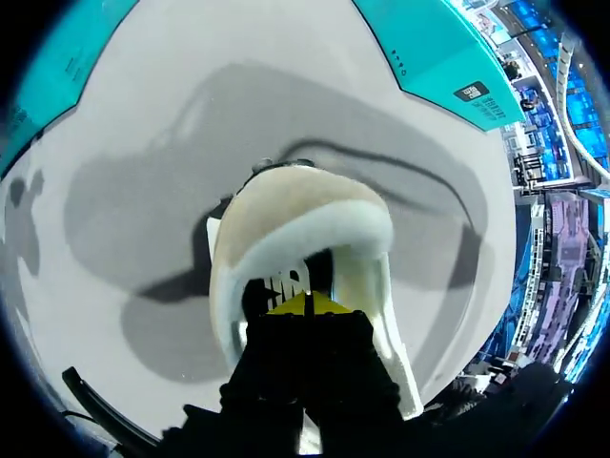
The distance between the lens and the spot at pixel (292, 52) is 16 cm.
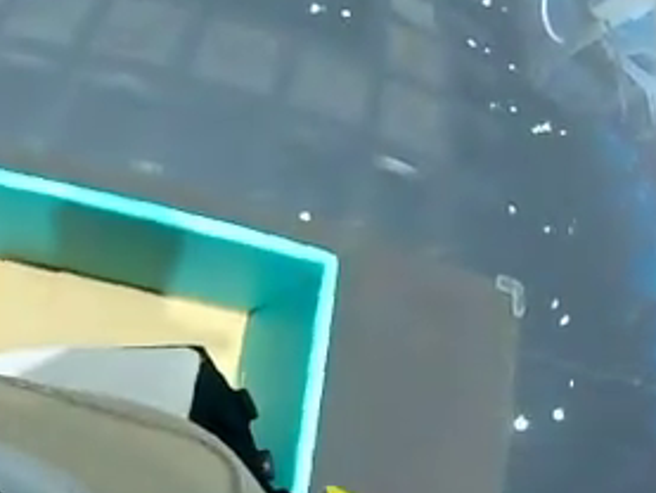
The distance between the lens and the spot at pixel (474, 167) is 53 cm.
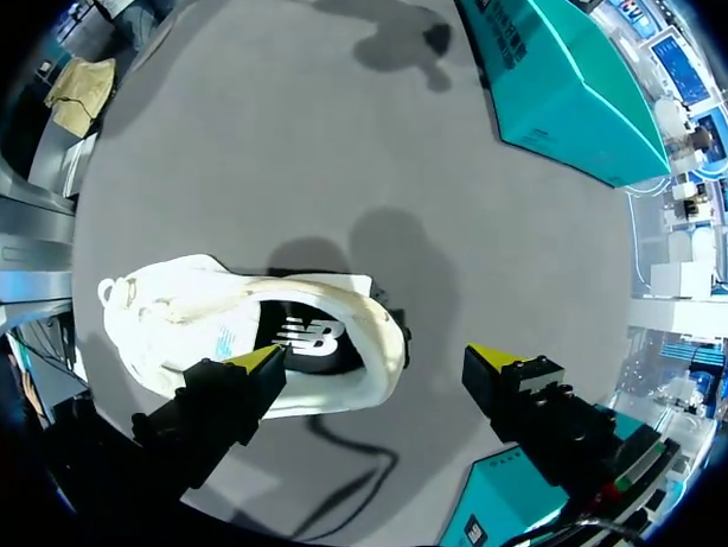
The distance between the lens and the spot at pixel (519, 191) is 24 cm.
